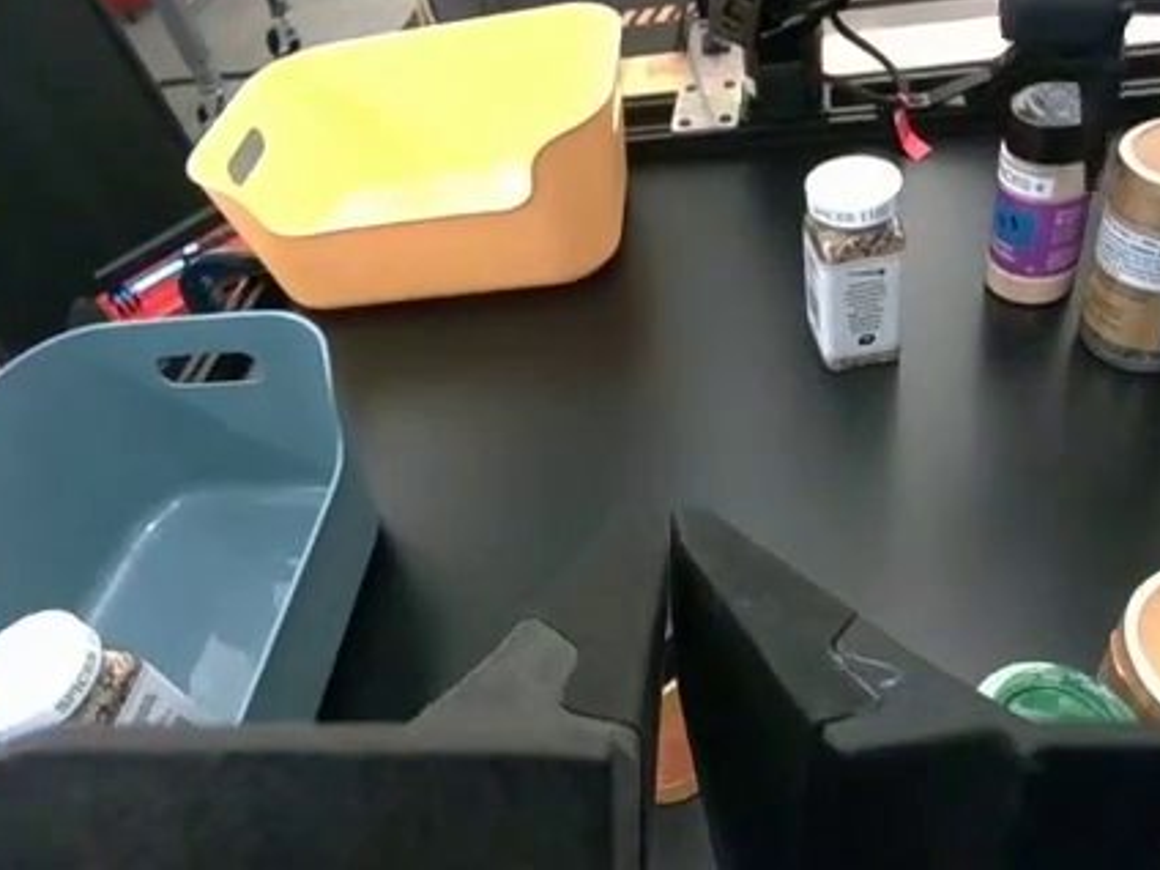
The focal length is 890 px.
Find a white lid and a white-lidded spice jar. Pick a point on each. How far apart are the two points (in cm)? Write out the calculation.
White lid: at (34, 668), depth ~ 31.4 cm
White-lidded spice jar: at (854, 236), depth ~ 42.5 cm
Offset in the image plane ~ 37.0 cm
Depth offset = 42.5 - 31.4 = 11.1 cm
Distance = sqrt(offset in the image plane**2 + depth offset**2) = sqrt(37.0**2 + 11.1**2) = 38.6 cm
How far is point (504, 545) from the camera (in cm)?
45.0
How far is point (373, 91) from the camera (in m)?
0.675
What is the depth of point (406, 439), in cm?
52.0
